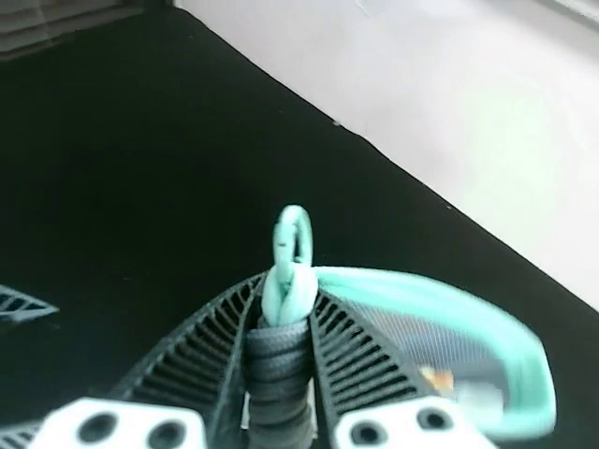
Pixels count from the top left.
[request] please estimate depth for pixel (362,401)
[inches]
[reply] Around 3 inches.
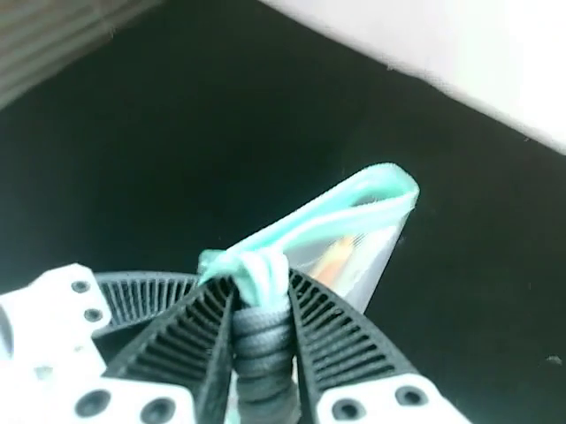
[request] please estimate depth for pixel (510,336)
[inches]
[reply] Around 14 inches.
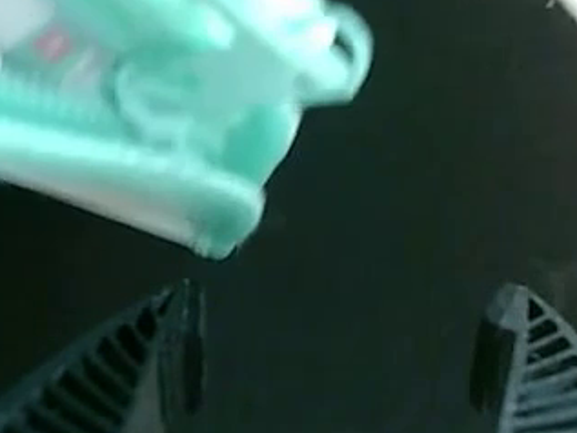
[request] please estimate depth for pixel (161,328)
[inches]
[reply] Around 5 inches.
